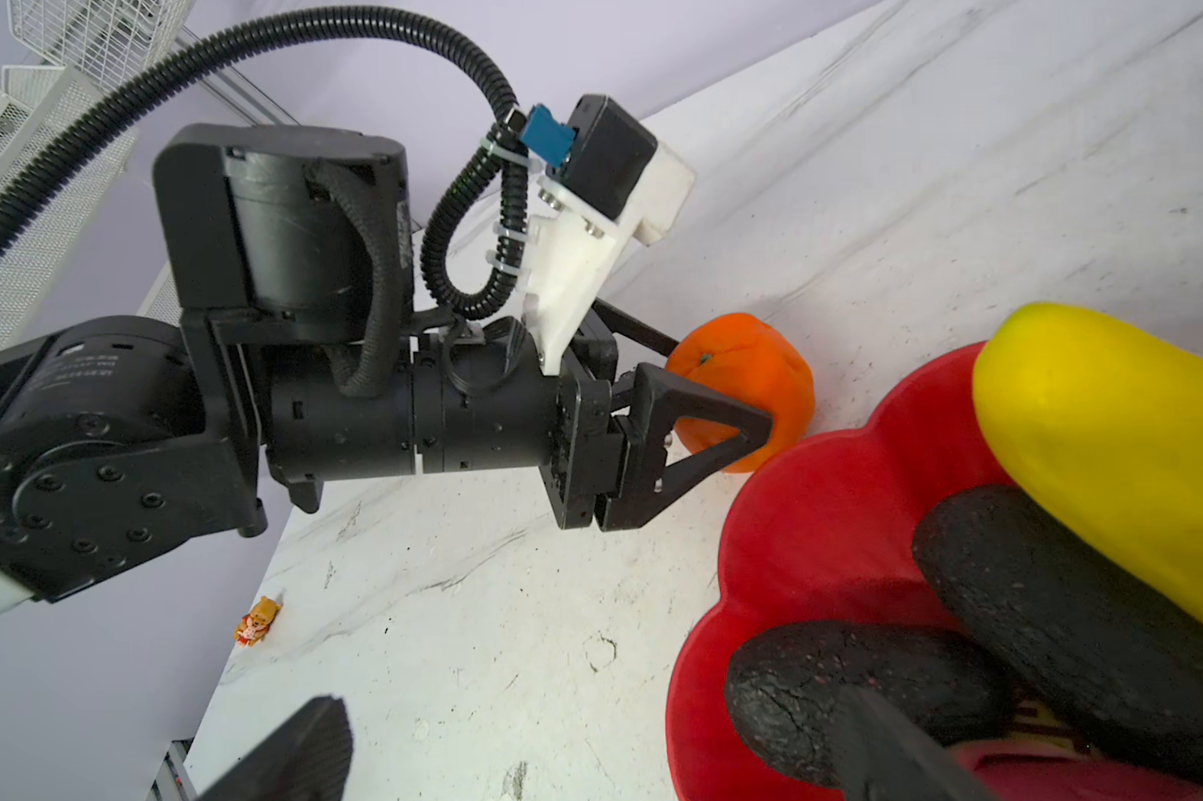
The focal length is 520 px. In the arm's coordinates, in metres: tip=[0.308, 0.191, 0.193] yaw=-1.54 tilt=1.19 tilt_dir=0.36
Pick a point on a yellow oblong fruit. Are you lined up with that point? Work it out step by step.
Yellow oblong fruit: at (1172, 457)
Where the gripper would land if it went straight down: (806, 752)
Error right in the image ≈ 0.114 m
Error up in the image ≈ 0.054 m
Image right, in the arm's axes = (cos(yaw), sin(yaw)) = (cos(-1.54), sin(-1.54)) = (0.031, -1.000)
Image up, in the arm's axes = (-sin(yaw), cos(yaw)) = (1.000, 0.031)
Move = error right × image right + error up × image up = 0.114 × (0.031, -1.000) + 0.054 × (1.000, 0.031) = (0.058, -0.112) m
Goal = tip + move = (0.308, 0.191) + (0.058, -0.112) = (0.366, 0.079) m
Distance to move = √(0.058² + (-0.112)²) = 0.126 m
Lined up (within 0.02 m)? 0.126 ≥ 0.02, so no
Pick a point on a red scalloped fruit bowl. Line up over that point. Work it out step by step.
Red scalloped fruit bowl: at (825, 514)
Where the gripper would land if it went straight down: (806, 752)
Error right in the image ≈ 0.022 m
Error up in the image ≈ 0.083 m
Image right, in the arm's axes = (cos(yaw), sin(yaw)) = (cos(-1.54), sin(-1.54)) = (0.031, -1.000)
Image up, in the arm's axes = (-sin(yaw), cos(yaw)) = (1.000, 0.031)
Move = error right × image right + error up × image up = 0.022 × (0.031, -1.000) + 0.083 × (1.000, 0.031) = (0.084, -0.019) m
Goal = tip + move = (0.308, 0.191) + (0.084, -0.019) = (0.392, 0.172) m
Distance to move = √(0.084² + (-0.019)²) = 0.086 m
Lined up before moving (within 0.02 m)? 0.086 ≥ 0.02, so no
